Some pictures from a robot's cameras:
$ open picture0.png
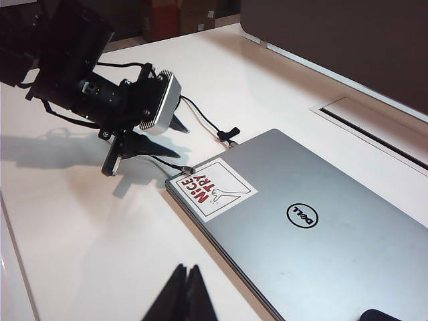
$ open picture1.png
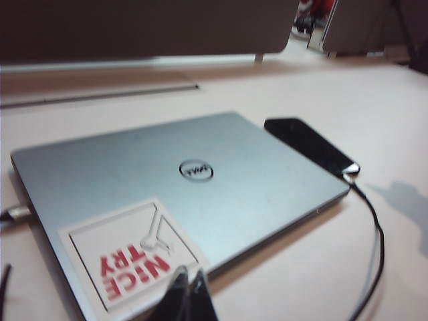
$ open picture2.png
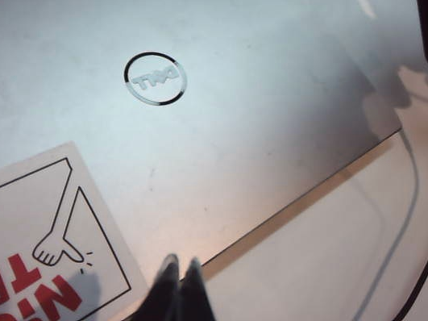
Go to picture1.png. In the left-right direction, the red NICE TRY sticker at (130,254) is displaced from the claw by 6.3 centimeters left.
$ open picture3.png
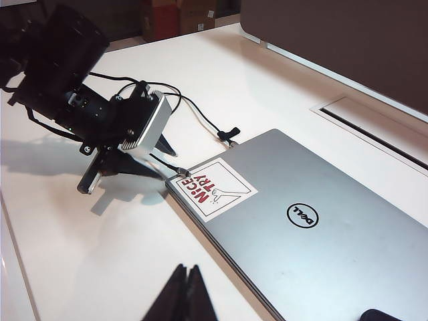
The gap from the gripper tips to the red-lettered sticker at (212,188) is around 33.1 centimeters.
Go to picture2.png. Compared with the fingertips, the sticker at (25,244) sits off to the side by 8.4 centimeters left.
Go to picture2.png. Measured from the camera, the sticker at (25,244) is 17.7 centimeters away.
